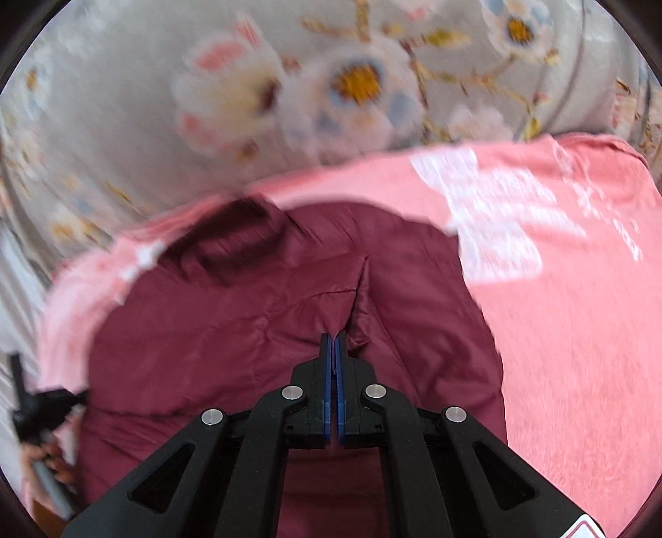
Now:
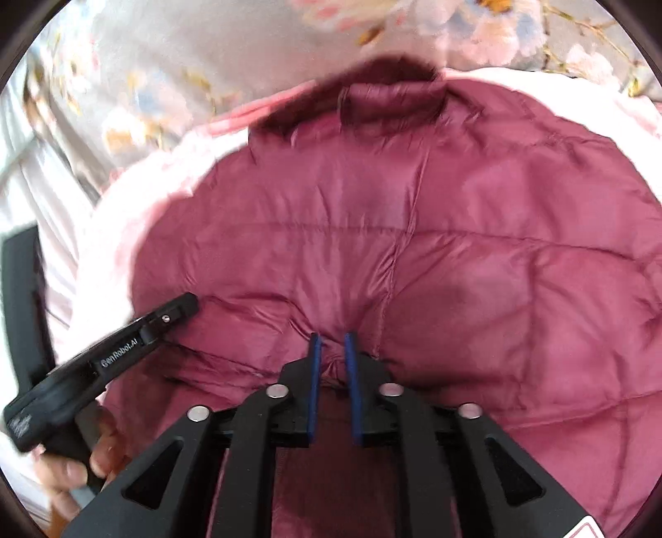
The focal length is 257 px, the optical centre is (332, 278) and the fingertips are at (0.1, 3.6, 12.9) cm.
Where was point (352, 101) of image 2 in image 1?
[205, 253]
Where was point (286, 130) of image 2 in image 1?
[178, 258]
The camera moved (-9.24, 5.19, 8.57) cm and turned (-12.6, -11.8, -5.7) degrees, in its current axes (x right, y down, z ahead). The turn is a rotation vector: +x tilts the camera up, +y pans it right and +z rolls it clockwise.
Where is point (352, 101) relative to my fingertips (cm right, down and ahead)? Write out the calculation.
Same point in image 1: (205, 253)
Lens distortion: too large to triangulate
Depth ≈ 17.2 cm
Right of the camera ≈ 1.6 cm
Down from the camera ≈ -14.3 cm
From the fingertips = (right, down, depth) − fingertips = (1.6, -14.3, 17.2) − (0.1, 3.6, 12.9) = (1.5, -17.9, 4.3) cm
Between the fingers? no
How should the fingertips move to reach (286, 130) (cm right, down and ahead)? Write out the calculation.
Same point in image 1: (178, 258)
Lens distortion: too large to triangulate
Depth ≈ 25.6 cm
Right of the camera ≈ -5.3 cm
Down from the camera ≈ -16.9 cm
From the fingertips = (right, down, depth) − fingertips = (-5.3, -16.9, 25.6) − (0.1, 3.6, 12.9) = (-5.4, -20.5, 12.7) cm
Between the fingers? no
